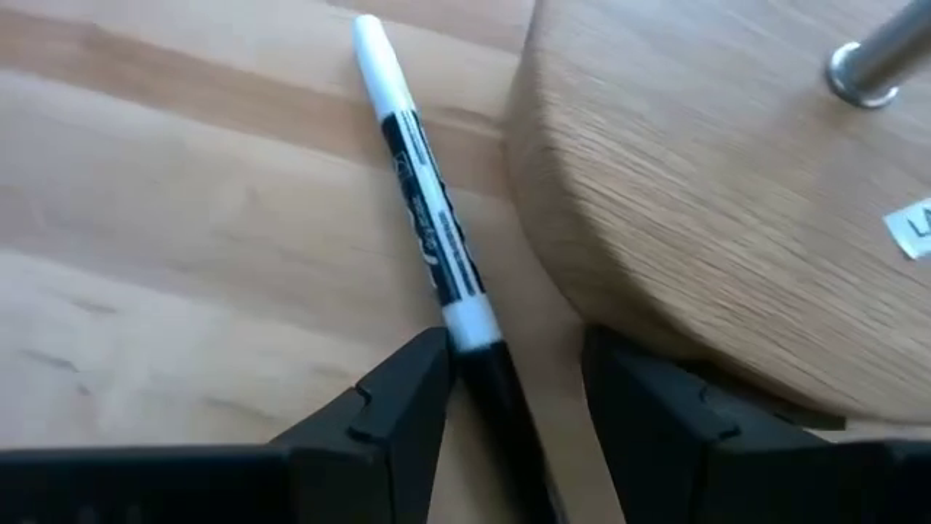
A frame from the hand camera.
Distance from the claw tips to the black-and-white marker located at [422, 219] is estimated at 3.6 centimetres.
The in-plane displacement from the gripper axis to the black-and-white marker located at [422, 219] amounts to 2.2 centimetres left and 2.8 centimetres up.
